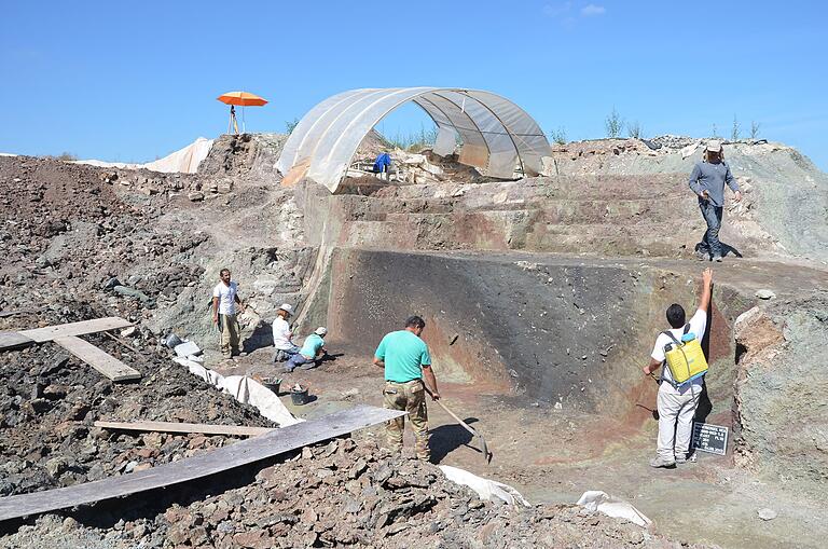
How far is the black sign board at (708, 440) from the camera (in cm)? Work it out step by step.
Opposite edges: (692, 436), (728, 441)
Real size ≈ 30.0 cm
Apparent size = √((728 - 692)² + (441 - 436)²) = 36 px
Focal length ≈ 670 px
Distance = focal length · real size / apparent size = 670 · 30.0 / 36 = 558.3 cm
